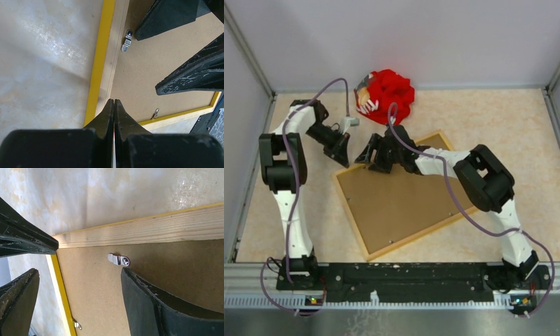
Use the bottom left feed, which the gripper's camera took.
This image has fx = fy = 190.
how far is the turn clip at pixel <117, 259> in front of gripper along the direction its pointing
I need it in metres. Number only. 0.010
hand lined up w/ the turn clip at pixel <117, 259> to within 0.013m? no
